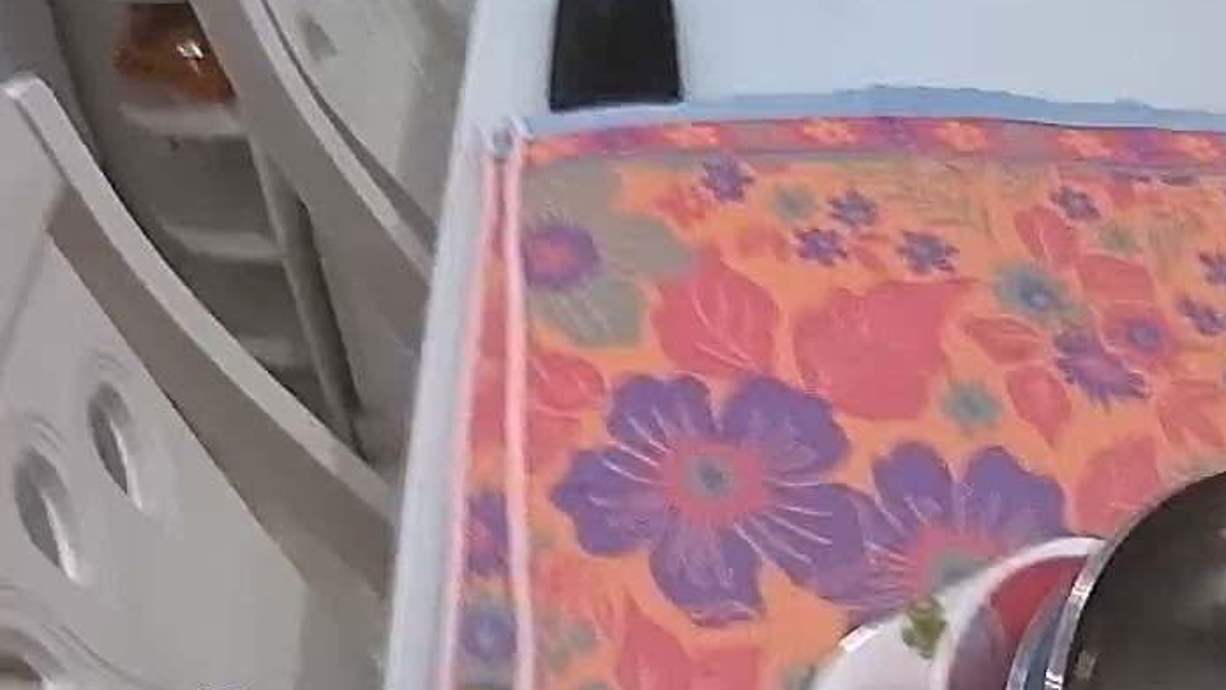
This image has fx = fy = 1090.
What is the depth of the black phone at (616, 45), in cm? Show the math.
True size ≈ 7.9 cm
Edges: (548, 48), (677, 43)
Apparent size = √((677 - 548)² + (48 - 43)²) = 129 px
Depth = focal length × true size / apparent size = 1090 × 7.9 / 129 = 66.8 cm
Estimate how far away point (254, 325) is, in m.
1.268
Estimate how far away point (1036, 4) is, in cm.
70.9
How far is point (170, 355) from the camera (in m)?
0.448
